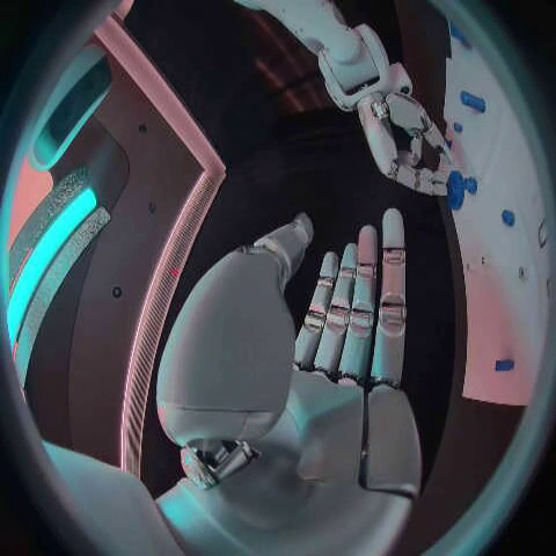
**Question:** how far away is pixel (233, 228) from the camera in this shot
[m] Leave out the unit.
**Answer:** 1.100

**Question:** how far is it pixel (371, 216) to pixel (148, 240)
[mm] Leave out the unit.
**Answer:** 1521

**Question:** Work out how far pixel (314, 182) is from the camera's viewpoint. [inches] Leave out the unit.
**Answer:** 34.7

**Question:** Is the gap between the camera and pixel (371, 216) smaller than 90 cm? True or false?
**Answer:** True

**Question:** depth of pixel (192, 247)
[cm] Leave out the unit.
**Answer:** 131.7

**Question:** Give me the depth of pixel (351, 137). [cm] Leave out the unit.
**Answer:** 86.1

